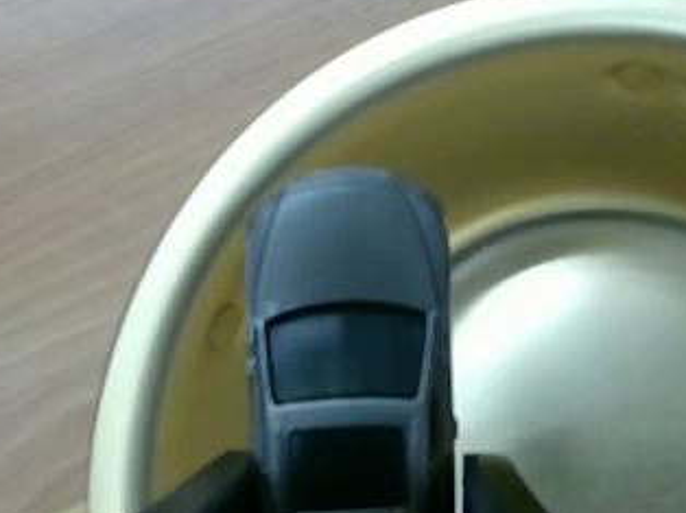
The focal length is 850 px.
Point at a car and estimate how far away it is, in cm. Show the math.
Position in the image: (348, 356)
Edge pixels: (251, 432), (452, 427)
Span in pixels = sqrt((452 - 251)^2 + (432 - 427)^2) = 201 px
True span ≈ 2.5 cm
Distance = focal length * true span / span in pixels = 850 * 2.5 / 201 = 10.6 cm
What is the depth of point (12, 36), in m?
0.263
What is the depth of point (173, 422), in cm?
15.4
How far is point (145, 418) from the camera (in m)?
0.148
